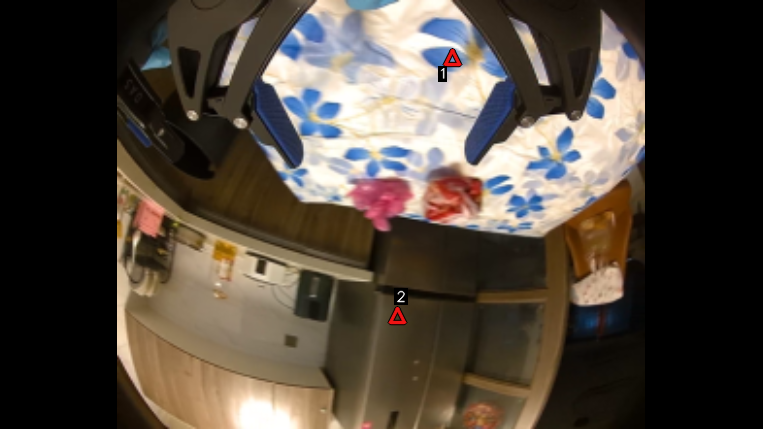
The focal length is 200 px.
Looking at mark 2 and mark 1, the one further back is mark 2.
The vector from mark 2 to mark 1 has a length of 92.7 centimetres.
